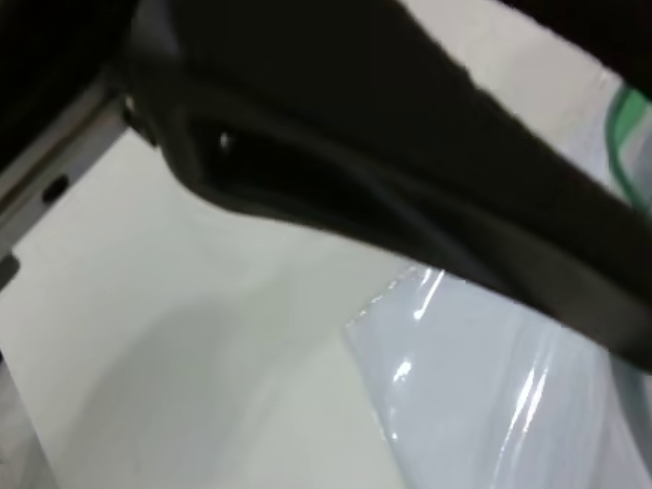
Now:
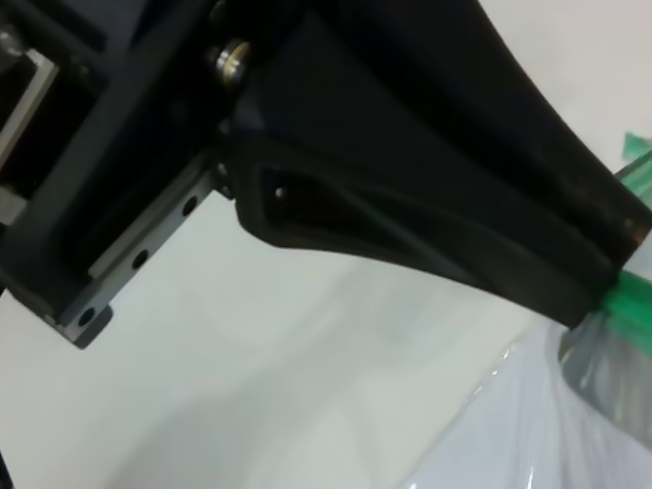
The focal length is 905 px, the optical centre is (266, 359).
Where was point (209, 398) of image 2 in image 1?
[209, 269]
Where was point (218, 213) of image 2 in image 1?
hidden
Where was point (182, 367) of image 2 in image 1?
[181, 237]
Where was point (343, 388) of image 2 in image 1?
[354, 259]
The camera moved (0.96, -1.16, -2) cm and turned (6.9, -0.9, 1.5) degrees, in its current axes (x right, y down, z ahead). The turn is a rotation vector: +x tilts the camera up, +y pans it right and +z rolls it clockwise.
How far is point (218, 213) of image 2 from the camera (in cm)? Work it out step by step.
Same point in image 1: hidden, so can't triangulate
Estimated depth ≈ 60.8 cm
